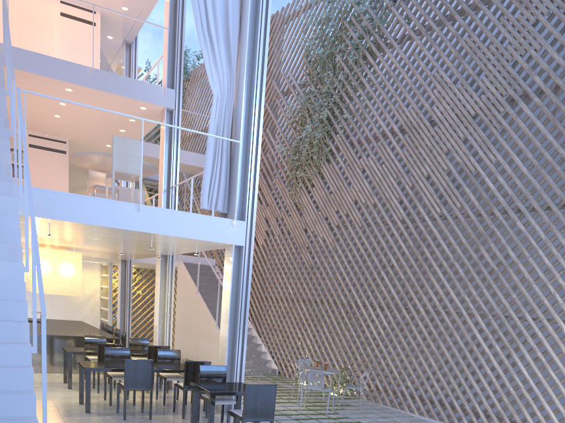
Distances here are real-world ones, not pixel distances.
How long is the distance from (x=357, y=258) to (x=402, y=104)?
4.40ft

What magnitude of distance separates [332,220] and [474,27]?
6.41 feet

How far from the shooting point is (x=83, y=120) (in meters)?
6.47

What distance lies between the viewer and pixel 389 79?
5.78 meters

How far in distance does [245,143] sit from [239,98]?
0.27 meters

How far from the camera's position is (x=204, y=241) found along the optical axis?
3977mm

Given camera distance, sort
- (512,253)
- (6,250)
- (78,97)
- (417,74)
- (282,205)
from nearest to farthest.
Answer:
(6,250)
(512,253)
(417,74)
(78,97)
(282,205)

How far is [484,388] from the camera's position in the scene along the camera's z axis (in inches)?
162

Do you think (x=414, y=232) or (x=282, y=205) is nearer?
(x=414, y=232)

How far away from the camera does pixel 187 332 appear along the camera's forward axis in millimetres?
7261

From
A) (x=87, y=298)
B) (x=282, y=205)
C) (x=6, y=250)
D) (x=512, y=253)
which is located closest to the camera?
(x=6, y=250)

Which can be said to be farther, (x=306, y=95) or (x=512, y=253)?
(x=306, y=95)

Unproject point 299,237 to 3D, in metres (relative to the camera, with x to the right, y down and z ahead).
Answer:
(0.19, 0.30, 6.42)

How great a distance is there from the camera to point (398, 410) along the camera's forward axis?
4.64 m

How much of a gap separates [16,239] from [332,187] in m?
3.64

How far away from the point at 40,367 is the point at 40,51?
3.39 m

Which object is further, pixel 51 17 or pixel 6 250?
pixel 51 17

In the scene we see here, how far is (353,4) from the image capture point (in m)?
6.31

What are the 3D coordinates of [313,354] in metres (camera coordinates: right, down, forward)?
(0.35, 1.49, 5.83)

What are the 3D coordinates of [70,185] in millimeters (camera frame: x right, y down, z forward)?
(-3232, -347, 8927)

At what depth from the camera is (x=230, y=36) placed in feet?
13.9

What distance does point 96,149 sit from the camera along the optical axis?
25.1ft

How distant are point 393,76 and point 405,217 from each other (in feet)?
4.14
